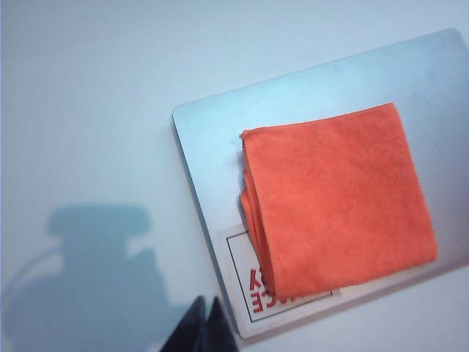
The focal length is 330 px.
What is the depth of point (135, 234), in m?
0.32
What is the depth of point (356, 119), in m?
0.31
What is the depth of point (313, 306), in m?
0.29
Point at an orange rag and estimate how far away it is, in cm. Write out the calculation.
Pixel: (338, 216)
Endpoints: (246, 221), (417, 178)
Span in pixels = √((417 − 246)² + (221 − 178)²) = 176 px
Real span ≈ 15.9 cm
Depth = focal length × real span / span in pixels = 330 × 15.9 / 176 = 29.8 cm
